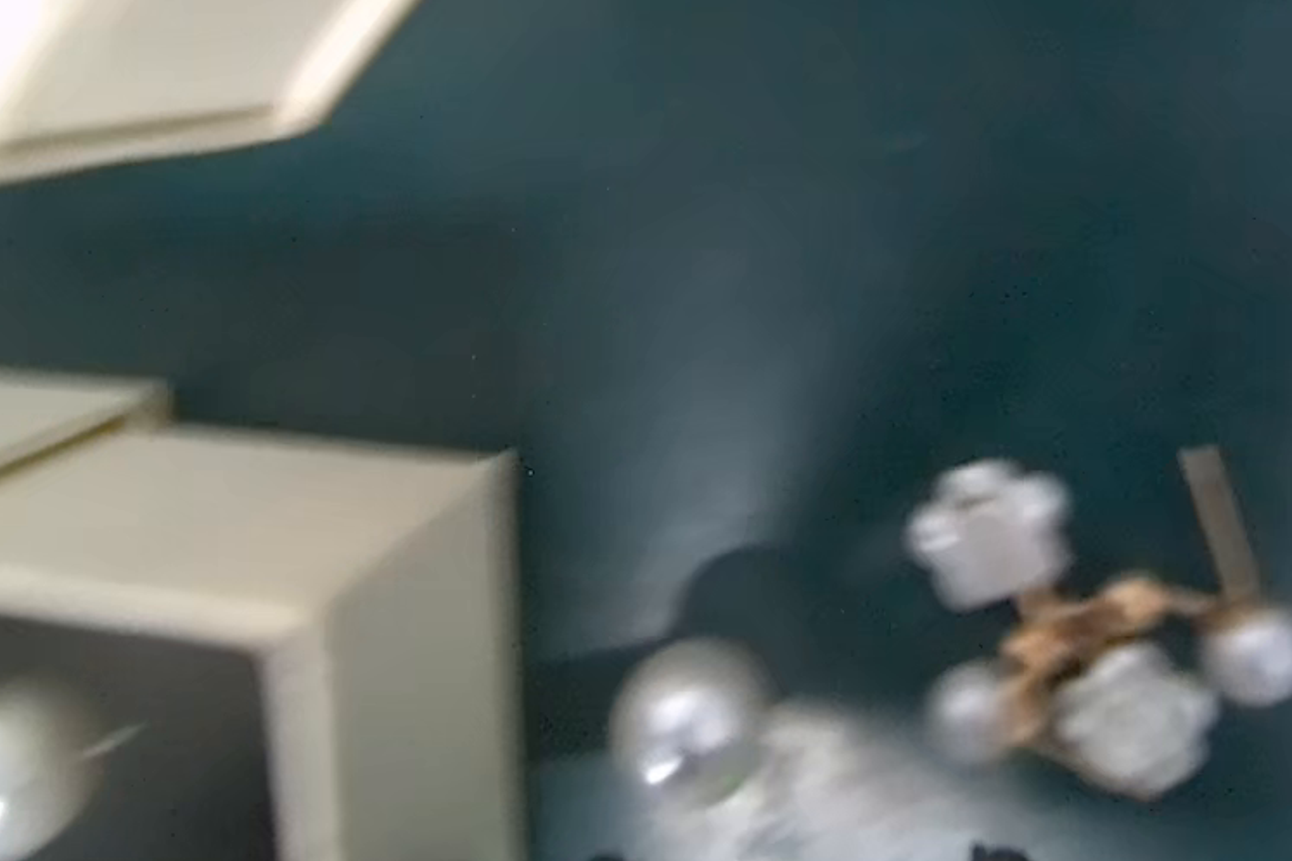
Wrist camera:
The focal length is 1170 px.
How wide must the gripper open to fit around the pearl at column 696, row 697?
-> 0.015 m
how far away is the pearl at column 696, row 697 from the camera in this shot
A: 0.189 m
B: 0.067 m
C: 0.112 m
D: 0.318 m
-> C
